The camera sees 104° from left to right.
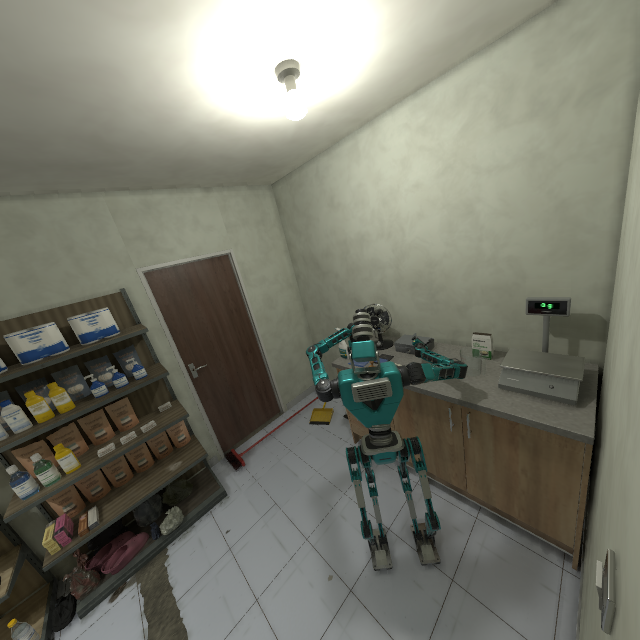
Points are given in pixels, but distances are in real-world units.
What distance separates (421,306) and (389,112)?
1.366m

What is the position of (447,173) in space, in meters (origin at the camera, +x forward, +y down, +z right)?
(1.538, -0.912, 0.793)

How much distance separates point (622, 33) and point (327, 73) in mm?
1157

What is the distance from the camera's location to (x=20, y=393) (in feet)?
5.171

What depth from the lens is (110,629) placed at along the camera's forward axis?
149.4 centimetres

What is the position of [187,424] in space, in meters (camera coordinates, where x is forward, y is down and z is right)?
(2.314, 0.978, -1.240)

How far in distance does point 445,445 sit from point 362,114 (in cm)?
222.6

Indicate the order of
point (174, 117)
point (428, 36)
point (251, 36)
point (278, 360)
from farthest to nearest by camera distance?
point (278, 360) > point (174, 117) > point (428, 36) > point (251, 36)

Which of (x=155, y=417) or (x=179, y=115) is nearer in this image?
(x=179, y=115)

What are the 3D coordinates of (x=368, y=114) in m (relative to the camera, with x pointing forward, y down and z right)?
(1.646, -1.369, 0.323)

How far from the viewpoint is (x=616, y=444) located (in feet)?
1.821

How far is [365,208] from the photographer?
2.029 metres

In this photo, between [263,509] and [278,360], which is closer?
[263,509]

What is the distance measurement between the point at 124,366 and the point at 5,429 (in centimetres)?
66.0

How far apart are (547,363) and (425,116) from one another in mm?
1590

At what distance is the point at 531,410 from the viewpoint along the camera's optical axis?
3.872 feet

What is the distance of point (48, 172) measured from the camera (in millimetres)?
1398

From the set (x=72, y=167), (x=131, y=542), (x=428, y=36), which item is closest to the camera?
(x=428, y=36)

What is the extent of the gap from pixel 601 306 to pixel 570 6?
1.319m

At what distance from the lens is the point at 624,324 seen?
0.645 metres

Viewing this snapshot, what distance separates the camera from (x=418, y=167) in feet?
5.384

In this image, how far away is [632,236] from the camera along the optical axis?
2.224 ft

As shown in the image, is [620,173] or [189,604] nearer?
[620,173]
